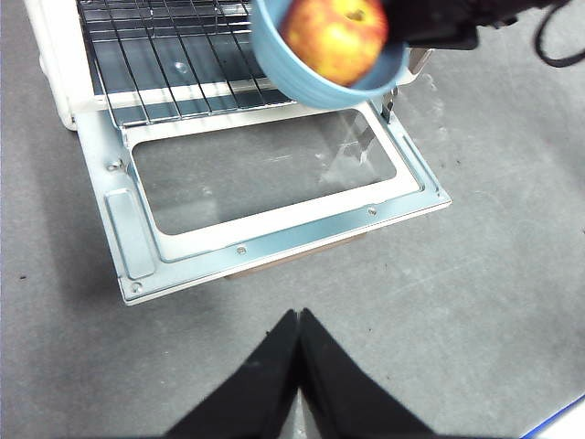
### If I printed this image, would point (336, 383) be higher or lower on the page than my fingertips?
lower

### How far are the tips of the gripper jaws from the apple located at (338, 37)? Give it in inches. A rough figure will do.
9 in

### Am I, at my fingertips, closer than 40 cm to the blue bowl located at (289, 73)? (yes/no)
yes

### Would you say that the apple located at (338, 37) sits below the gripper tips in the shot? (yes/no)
no

